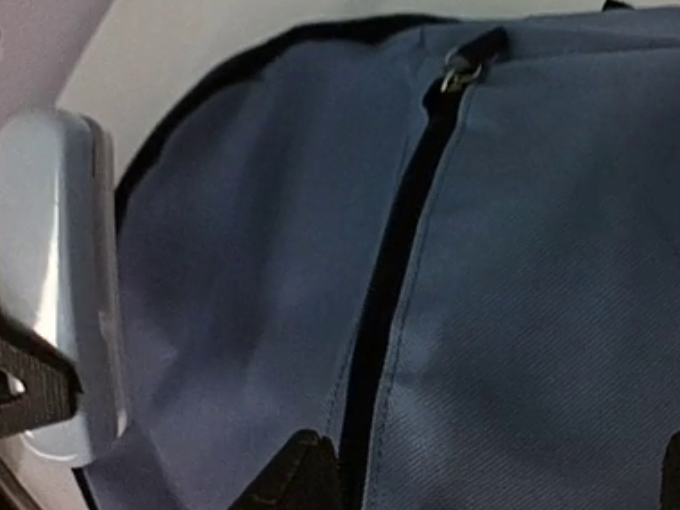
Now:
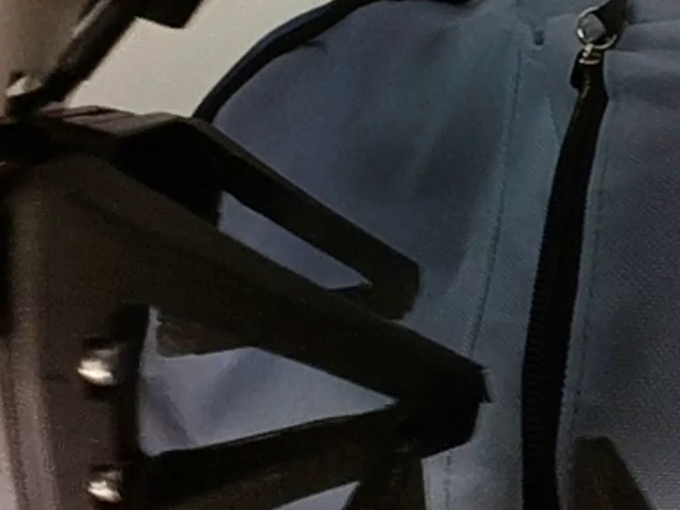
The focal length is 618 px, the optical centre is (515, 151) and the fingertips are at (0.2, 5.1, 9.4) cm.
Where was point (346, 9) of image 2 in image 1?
[280, 48]
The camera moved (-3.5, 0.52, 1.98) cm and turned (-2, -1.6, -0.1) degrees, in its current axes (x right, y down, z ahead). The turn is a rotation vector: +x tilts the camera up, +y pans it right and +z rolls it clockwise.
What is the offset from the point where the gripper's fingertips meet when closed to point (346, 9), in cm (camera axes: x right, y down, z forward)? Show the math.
Same point in image 1: (280, 48)
Lens distortion: too large to triangulate
Estimated depth ≈ 27.4 cm
Right of the camera ≈ -7.8 cm
Down from the camera ≈ -6.6 cm
From the fingertips = (right, down, depth) - fingertips = (-7.8, -6.6, 27.4) - (0.2, 5.1, 9.4) = (-8.0, -11.7, 18.0) cm
Between the fingers? no
